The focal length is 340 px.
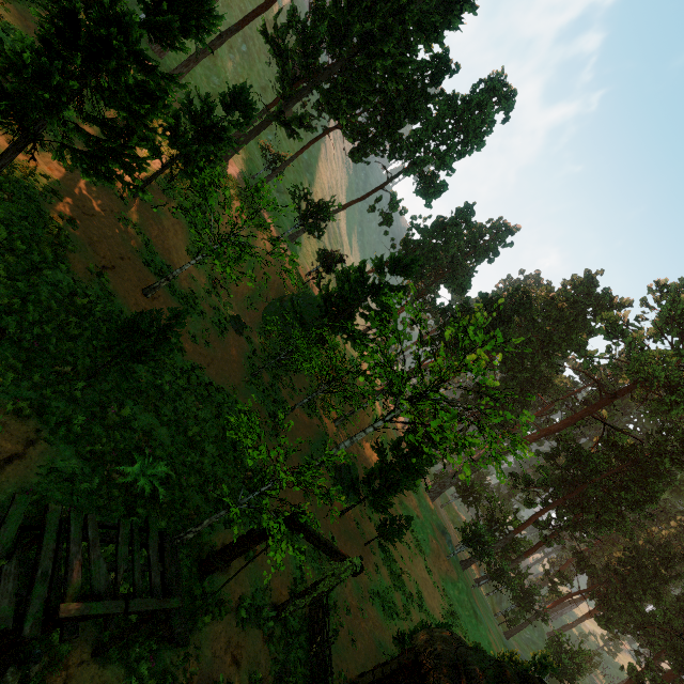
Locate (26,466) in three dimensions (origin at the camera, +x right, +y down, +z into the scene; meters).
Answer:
(-6.83, 2.69, 7.39)

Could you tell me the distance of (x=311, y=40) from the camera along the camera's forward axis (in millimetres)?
27781

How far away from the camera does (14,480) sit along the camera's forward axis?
7.06 metres

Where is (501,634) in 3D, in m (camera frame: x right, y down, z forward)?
(19.13, 34.99, 40.94)

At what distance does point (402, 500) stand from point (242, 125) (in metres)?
36.9

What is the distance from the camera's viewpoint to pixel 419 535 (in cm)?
3503

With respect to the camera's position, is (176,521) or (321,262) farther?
(321,262)

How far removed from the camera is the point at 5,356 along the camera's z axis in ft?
27.9

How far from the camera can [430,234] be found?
46.2m

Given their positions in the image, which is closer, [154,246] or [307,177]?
[154,246]

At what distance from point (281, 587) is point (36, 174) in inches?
718

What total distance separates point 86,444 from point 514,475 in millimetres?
43990

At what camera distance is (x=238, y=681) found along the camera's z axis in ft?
31.1

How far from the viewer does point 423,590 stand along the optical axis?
27359mm

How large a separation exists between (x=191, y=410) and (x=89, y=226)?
28.4ft

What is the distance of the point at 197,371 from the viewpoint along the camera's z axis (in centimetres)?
1666

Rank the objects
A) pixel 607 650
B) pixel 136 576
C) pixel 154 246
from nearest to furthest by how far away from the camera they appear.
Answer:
pixel 136 576, pixel 154 246, pixel 607 650

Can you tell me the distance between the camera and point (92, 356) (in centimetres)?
1095

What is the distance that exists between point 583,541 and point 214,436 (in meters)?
53.5

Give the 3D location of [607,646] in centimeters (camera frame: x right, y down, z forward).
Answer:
(5586, 6396, 7194)

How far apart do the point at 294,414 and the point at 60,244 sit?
16.8m

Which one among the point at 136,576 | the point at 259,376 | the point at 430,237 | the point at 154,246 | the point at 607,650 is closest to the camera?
the point at 136,576

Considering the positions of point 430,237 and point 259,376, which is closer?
point 259,376
